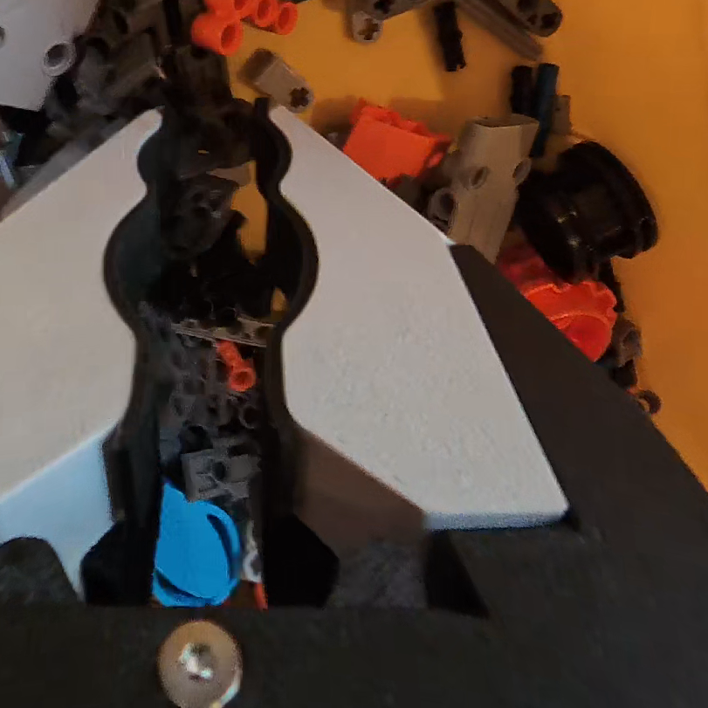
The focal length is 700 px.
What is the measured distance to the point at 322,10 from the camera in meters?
0.150

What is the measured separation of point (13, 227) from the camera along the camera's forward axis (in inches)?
3.57

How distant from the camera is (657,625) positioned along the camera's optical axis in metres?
0.068

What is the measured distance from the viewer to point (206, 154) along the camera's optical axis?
0.470 feet

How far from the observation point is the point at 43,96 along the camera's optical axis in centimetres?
12.0

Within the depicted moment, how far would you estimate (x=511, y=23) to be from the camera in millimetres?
162

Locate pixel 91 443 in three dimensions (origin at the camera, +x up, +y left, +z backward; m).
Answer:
(-0.008, 0.026, -0.070)

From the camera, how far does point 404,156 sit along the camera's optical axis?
16.3 cm

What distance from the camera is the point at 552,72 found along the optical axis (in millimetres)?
170

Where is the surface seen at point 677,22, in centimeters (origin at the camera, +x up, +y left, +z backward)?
(6.2, -6.0, -13.2)

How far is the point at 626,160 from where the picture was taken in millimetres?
173

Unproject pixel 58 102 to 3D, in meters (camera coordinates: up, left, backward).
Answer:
(0.050, 0.059, -0.126)
